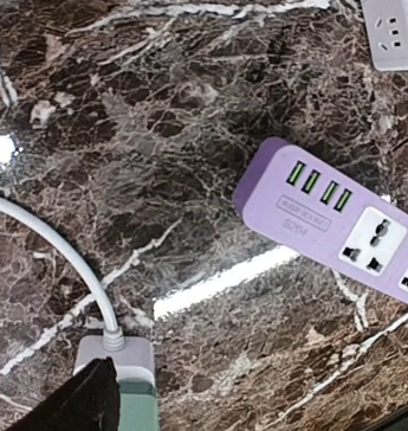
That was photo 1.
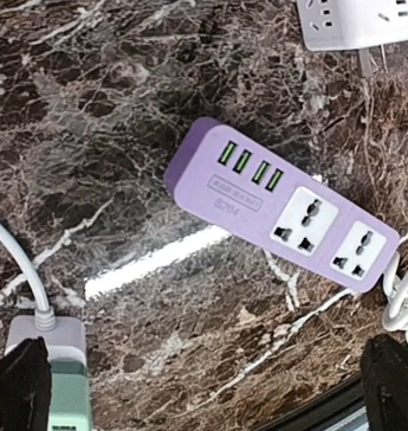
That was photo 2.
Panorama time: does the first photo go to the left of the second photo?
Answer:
Yes.
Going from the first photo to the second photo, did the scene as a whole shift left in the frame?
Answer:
Yes.
